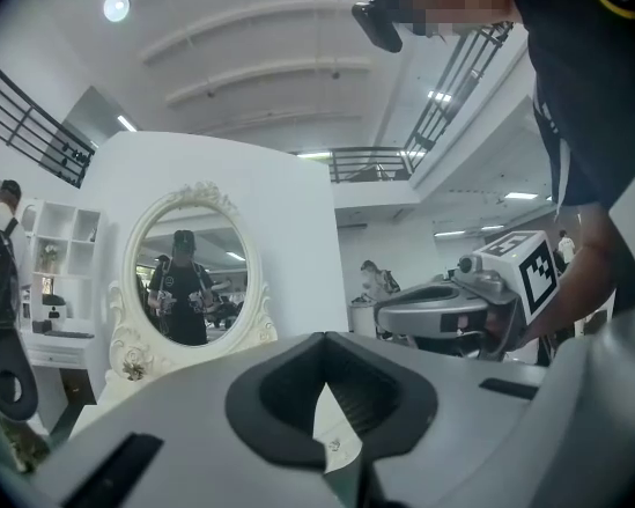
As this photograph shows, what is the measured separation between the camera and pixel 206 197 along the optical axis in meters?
0.634

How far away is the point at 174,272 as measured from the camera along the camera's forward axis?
566 mm

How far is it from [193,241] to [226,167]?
2.864 ft

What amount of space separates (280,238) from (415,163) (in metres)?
3.522

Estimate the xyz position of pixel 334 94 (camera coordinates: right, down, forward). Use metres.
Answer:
(0.473, -4.398, 3.778)

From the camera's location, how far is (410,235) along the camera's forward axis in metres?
3.958

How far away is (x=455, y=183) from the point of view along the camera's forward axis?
2.543 meters

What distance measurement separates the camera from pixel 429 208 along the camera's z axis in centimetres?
353.1

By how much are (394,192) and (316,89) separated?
3.663 m

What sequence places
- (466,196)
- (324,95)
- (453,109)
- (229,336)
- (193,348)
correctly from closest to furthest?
(193,348)
(229,336)
(453,109)
(466,196)
(324,95)

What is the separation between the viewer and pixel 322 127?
189.36 inches

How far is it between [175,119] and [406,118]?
6.451m

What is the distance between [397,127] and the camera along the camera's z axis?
12.752 feet

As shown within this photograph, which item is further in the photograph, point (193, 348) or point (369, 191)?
point (369, 191)

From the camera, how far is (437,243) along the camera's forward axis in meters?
4.338

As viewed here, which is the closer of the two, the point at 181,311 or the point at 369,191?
the point at 181,311

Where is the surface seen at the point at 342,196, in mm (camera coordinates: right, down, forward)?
(414, -942, 2740)

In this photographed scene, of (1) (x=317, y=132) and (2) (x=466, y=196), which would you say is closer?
(2) (x=466, y=196)

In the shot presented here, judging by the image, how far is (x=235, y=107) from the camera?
373.9 cm

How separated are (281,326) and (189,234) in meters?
0.733

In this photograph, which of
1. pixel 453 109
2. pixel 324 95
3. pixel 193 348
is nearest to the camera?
pixel 193 348

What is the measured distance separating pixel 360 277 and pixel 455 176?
8.408 feet

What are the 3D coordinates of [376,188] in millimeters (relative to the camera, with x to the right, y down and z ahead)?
(1018, -1139, 2818)
